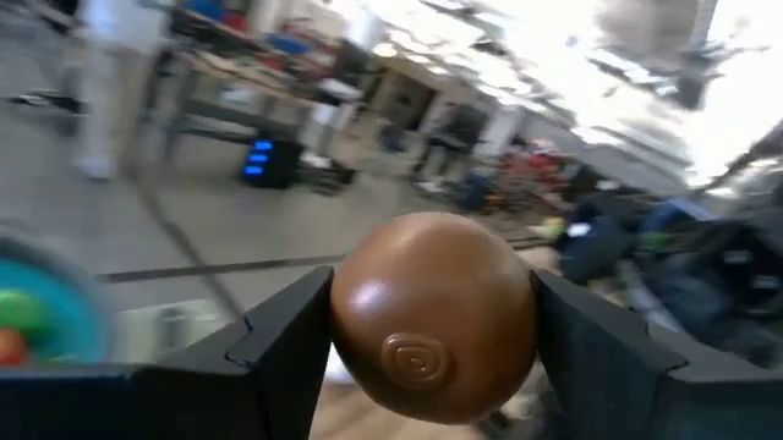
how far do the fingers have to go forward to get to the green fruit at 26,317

105 mm more.

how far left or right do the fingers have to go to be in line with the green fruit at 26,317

Probably 232 mm left.

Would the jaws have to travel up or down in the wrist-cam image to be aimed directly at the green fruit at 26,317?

Down, as the camera sees it.

